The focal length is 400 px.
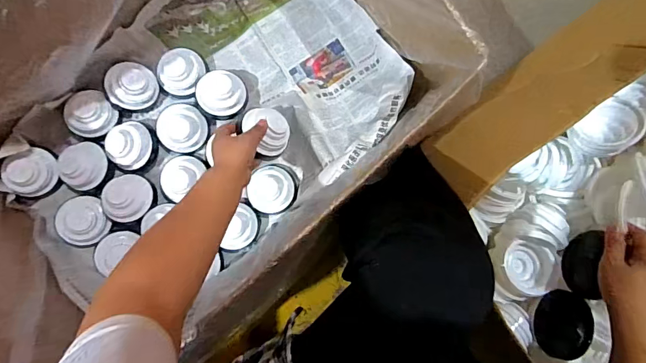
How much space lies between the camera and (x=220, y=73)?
67.4 cm

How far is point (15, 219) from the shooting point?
62.9cm

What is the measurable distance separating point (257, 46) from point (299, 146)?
19.4cm

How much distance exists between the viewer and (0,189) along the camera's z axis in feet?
2.130

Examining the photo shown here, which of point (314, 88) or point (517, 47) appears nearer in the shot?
point (314, 88)

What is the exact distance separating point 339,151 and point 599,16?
0.499 metres

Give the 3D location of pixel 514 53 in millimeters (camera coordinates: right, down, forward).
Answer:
(395, -263, 803)

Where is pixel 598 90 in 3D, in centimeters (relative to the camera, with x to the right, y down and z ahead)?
(36.3, -11.9, 50.9)

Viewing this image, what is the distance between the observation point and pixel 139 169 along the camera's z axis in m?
0.699

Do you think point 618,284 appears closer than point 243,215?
Yes

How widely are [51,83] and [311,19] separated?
417 mm

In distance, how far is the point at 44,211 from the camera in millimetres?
689

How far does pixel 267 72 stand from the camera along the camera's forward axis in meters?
0.716

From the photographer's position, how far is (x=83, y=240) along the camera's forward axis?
668 mm

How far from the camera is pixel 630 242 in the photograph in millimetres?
468

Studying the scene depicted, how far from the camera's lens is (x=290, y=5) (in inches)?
27.91

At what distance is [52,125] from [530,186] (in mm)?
783

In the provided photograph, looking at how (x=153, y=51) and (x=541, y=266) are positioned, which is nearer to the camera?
(x=541, y=266)

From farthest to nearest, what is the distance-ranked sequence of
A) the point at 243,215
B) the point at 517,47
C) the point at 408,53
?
the point at 517,47 → the point at 243,215 → the point at 408,53

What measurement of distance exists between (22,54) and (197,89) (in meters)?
0.240

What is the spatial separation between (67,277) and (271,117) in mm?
410

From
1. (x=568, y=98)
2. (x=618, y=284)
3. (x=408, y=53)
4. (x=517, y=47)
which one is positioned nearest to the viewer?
(x=618, y=284)

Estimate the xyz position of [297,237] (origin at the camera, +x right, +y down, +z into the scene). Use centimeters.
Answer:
(-2.9, 6.5, 46.0)
